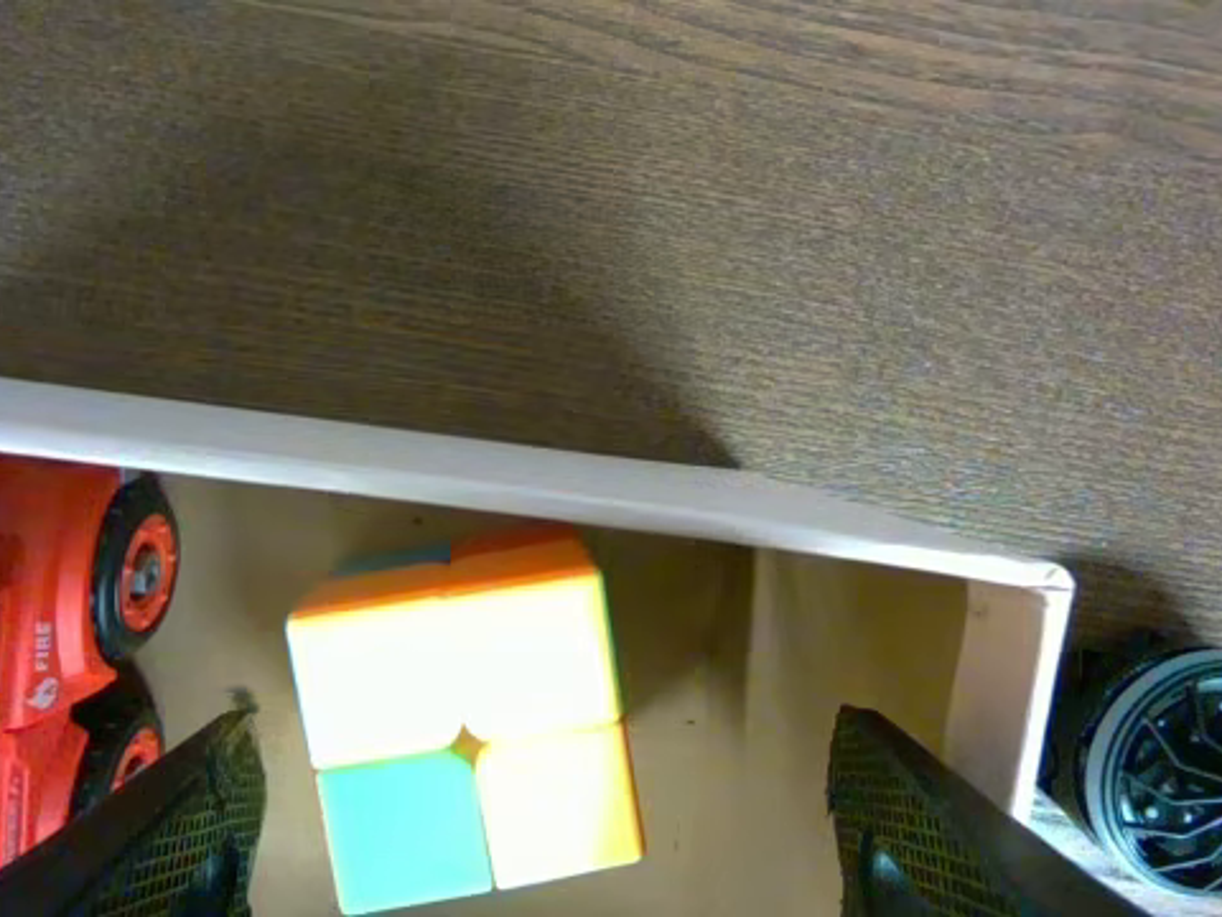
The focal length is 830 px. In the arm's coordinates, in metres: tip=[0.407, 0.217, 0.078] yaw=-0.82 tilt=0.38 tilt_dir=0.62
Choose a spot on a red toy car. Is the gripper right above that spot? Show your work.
Red toy car: at (26, 548)
Where the gripper would land: (514, 682)
Gap right in the image ≈ -0.073 m
Gap up in the image ≈ 0.018 m
Image right, in the arm's axes = (cos(yaw), sin(yaw)) = (cos(-0.82), sin(-0.82)) = (0.682, -0.731)
Image up, in the arm's axes = (-sin(yaw), cos(yaw)) = (0.731, 0.682)
Move = gap right × image right + gap up × image up = -0.073 × (0.682, -0.731) + 0.018 × (0.731, 0.682) = (-0.037, 0.066) m
Goal = tip + move = (0.407, 0.217) + (-0.037, 0.066) = (0.370, 0.283) m
Length of the move = √((-0.037)² + 0.066²) = 0.076 m
Lined up (within 0.02 m)? 0.076 ≥ 0.02, so no
